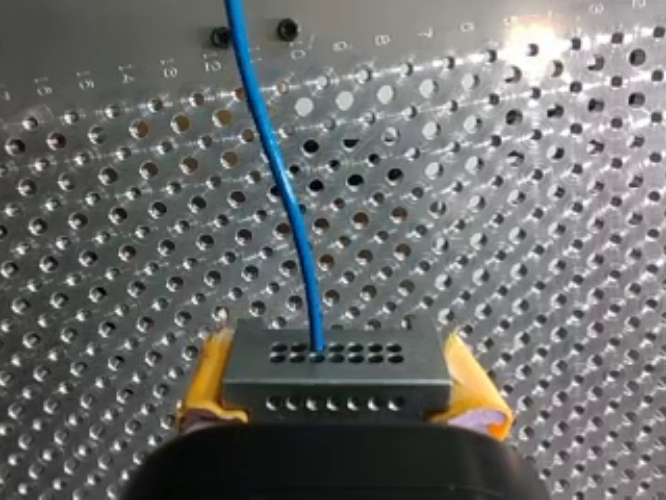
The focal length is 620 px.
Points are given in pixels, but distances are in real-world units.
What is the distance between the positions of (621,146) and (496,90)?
70mm

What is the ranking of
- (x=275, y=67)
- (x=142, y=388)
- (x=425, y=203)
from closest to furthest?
(x=275, y=67), (x=425, y=203), (x=142, y=388)

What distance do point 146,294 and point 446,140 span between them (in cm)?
17.2

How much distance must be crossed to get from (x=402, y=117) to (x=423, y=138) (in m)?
0.015

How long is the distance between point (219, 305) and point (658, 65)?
0.247 meters

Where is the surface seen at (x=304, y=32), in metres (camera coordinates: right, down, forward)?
(-0.013, -0.101, 0.293)

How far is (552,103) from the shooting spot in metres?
0.308

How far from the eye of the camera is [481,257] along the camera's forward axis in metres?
0.329

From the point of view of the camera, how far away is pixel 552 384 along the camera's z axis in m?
0.353

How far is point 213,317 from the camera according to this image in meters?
0.332

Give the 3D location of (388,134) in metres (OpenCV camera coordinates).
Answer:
(0.027, -0.057, 0.312)

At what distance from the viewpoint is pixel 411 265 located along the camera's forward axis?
0.328 m

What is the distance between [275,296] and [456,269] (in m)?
0.097

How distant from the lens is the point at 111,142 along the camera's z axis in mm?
304

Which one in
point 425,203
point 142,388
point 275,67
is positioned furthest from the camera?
point 142,388

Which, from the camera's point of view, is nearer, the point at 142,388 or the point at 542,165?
the point at 542,165

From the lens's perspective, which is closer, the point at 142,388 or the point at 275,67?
the point at 275,67

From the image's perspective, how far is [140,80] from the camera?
296mm

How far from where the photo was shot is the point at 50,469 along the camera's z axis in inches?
13.95

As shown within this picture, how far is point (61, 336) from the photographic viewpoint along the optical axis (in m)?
0.331

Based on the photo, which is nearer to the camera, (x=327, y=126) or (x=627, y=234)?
(x=327, y=126)

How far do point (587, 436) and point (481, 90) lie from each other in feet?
0.684

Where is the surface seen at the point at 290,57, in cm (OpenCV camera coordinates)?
(-2.0, -9.0, 29.6)
